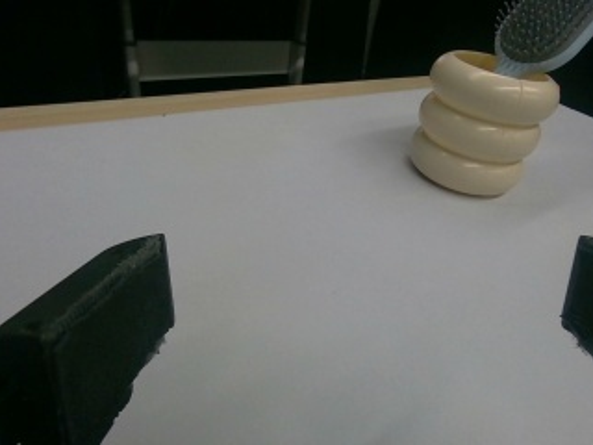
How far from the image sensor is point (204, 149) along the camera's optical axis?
341 mm

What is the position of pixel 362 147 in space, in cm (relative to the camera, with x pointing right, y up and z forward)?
(6.4, 7.2, 38.3)

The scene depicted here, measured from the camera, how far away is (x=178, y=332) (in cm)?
19.6

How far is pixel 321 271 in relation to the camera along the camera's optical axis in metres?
0.242

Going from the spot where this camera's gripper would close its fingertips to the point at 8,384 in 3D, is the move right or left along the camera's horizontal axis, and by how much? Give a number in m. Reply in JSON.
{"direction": "left", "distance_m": 0.059}

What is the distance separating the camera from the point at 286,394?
0.581ft

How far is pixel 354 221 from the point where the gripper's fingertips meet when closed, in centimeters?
17.5

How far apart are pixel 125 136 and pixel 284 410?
10.30 inches

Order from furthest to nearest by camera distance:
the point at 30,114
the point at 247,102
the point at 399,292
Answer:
the point at 247,102 > the point at 30,114 > the point at 399,292

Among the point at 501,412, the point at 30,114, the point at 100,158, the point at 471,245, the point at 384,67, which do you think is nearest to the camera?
the point at 501,412

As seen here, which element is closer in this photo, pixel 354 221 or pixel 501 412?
pixel 501 412

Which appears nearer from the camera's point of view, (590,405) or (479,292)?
(590,405)

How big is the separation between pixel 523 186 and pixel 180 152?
1.020ft

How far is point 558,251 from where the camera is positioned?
28.9cm

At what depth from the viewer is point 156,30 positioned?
164.7 cm

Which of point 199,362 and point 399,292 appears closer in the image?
point 199,362

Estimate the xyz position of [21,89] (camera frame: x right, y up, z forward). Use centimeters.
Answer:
(-86.3, 41.8, 134.1)

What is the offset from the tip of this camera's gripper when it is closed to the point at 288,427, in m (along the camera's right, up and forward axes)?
(-0.023, -0.077, 0.053)

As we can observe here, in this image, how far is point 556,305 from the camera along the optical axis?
9.55 inches

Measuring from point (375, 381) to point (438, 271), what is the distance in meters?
0.097

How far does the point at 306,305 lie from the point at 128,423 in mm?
97

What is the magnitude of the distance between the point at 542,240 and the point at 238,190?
23.7 centimetres

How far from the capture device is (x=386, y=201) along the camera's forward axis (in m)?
0.313

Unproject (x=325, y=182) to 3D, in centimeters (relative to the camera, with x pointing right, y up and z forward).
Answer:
(2.4, 3.2, 32.3)

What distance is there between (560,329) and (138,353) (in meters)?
0.243

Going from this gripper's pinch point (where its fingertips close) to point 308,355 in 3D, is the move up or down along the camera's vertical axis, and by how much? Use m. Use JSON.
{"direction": "down", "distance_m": 0.056}

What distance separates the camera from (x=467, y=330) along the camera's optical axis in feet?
0.714
